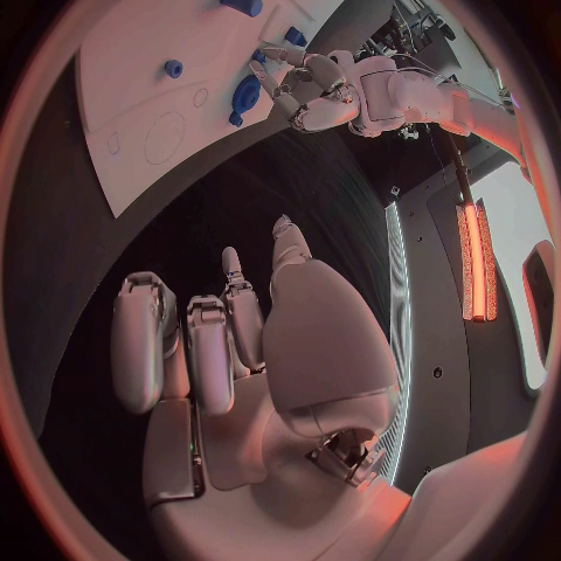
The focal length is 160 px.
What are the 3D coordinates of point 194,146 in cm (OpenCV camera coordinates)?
(-13.6, -17.8, 20.5)

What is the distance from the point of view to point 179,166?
20.6cm

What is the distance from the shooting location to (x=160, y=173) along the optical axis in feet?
0.577

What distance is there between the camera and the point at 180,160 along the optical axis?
19.8 centimetres

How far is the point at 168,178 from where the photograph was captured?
200 millimetres

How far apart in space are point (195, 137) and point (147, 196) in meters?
0.105

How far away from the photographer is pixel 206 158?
0.263 m

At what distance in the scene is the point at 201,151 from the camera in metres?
0.231

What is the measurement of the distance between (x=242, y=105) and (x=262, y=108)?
4.87 inches

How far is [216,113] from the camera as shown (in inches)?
7.29

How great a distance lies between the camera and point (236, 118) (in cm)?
21.8

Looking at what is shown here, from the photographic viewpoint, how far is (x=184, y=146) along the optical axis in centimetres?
18.2

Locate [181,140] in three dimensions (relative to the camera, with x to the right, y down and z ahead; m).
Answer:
(-0.136, -0.161, 0.168)

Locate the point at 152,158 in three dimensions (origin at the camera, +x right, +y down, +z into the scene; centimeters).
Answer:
(-15.9, -12.5, 14.1)

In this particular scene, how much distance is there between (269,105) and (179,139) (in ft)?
0.843
